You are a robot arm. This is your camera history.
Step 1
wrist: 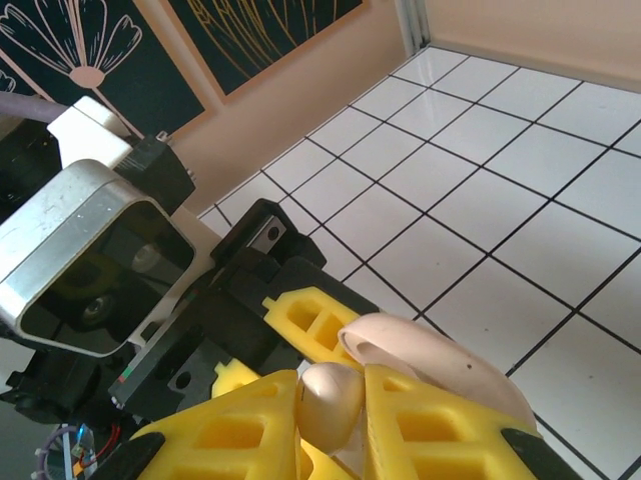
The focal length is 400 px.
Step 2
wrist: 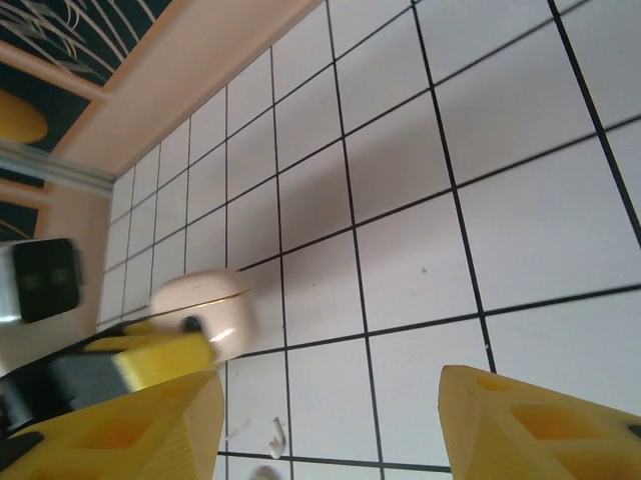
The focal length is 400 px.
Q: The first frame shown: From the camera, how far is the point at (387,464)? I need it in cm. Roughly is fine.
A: Looks like 5 cm.
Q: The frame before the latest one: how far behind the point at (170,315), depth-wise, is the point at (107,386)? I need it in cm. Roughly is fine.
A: Around 29 cm, I think.
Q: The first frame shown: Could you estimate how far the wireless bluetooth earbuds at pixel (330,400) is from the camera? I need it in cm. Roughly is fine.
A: Its depth is about 8 cm.
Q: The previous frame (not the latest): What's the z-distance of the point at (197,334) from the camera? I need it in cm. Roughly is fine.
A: 14 cm or so.
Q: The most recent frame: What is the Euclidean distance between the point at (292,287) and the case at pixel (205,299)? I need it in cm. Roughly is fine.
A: Looks like 23 cm.
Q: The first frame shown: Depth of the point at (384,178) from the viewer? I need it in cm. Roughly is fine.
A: 57 cm.
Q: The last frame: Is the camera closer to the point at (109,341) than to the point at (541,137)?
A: Yep
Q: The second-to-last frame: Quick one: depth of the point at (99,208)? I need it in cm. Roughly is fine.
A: 9 cm.
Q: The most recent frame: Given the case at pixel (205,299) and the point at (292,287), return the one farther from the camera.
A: The point at (292,287), I'd say.
